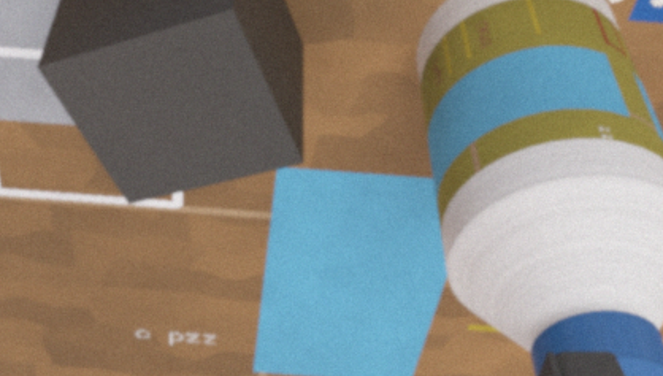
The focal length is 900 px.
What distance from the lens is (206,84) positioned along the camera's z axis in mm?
244

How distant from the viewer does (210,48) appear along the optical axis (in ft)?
0.771

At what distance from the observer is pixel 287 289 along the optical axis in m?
0.402

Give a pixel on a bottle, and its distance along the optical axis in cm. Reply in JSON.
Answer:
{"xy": [555, 175], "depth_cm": 22.7}

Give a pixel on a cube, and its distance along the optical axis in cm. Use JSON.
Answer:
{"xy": [180, 56], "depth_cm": 23.6}

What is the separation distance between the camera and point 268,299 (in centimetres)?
40.7

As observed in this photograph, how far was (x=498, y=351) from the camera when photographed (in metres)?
0.438

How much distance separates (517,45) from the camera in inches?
10.35
